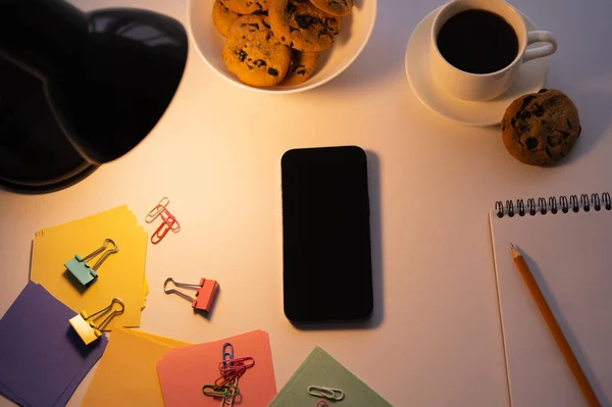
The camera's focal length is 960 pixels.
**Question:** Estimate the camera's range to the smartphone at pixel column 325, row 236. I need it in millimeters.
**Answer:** ~799 mm

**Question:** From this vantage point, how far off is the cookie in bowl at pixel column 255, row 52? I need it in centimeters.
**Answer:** ~77.9 cm

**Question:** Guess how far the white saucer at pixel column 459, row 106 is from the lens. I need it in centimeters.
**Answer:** ~80.9 cm

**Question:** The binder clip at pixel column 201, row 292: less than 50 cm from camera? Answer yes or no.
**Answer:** no

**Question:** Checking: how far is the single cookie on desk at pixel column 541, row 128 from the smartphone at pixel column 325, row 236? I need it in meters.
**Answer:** ~0.195 m

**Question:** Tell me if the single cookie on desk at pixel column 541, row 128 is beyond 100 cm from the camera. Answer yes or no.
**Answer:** no

